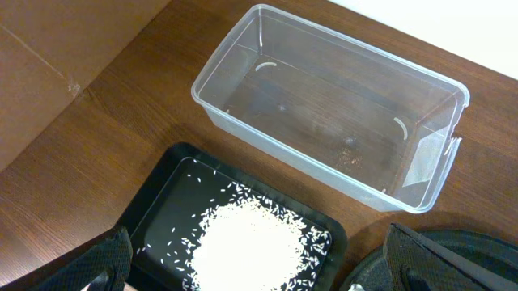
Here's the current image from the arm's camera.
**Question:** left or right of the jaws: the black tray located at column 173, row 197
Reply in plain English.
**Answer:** To reach the black tray located at column 173, row 197, the hand has to go left.

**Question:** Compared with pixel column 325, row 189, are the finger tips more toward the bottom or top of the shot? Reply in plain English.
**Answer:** The finger tips are closer to the bottom edge than pixel column 325, row 189.

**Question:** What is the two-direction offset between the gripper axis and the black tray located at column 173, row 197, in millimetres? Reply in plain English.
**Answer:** To line the gripper up with the black tray located at column 173, row 197 in its own frame, it should move 127 millimetres to the left and 166 millimetres down.

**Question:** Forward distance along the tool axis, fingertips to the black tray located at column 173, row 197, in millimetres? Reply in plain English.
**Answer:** Depth-wise, along the approach, the black tray located at column 173, row 197 lies in front of the fingers by 244 millimetres.

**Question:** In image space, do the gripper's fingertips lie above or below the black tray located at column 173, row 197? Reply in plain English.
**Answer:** In the picture, the gripper's fingertips are below the black tray located at column 173, row 197.

